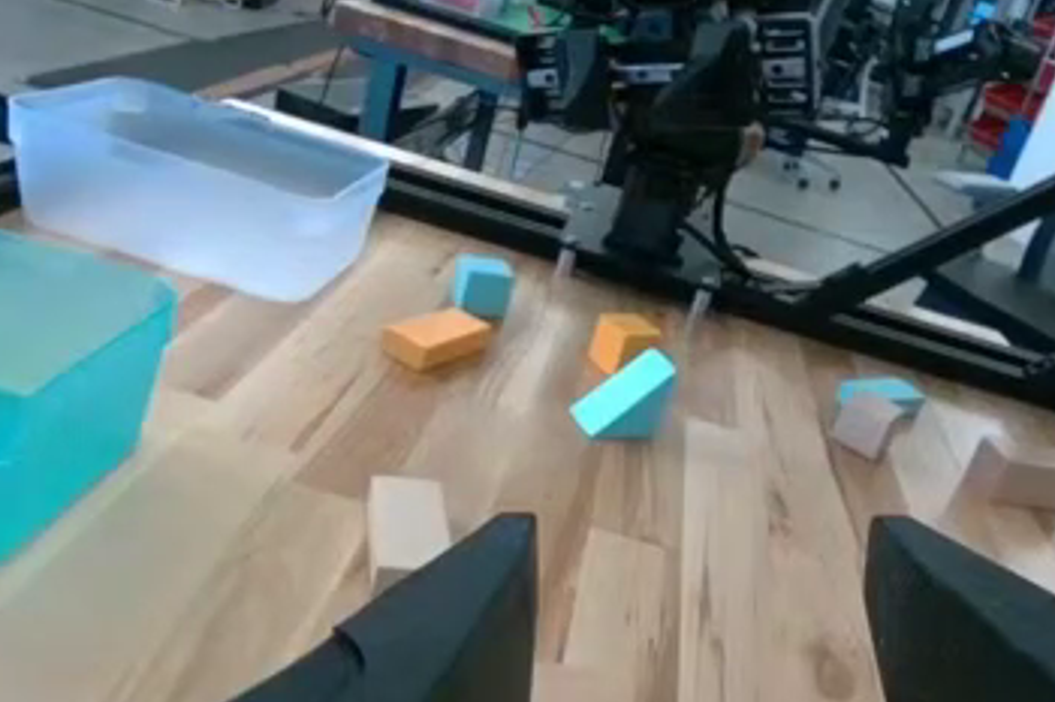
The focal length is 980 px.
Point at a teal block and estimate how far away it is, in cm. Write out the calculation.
Location: (619, 411)
Endpoints: (591, 436), (673, 374)
Span in the image = sqrt((673 - 591)^2 + (436 - 374)^2) = 103 px
True span ≈ 5.5 cm
Distance from the camera = focal length * true span / span in the image = 980 * 5.5 / 103 = 52.3 cm
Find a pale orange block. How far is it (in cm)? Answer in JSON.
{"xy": [568, 691], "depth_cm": 32.7}
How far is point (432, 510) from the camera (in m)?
0.404
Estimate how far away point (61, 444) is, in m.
0.325
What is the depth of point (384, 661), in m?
0.071
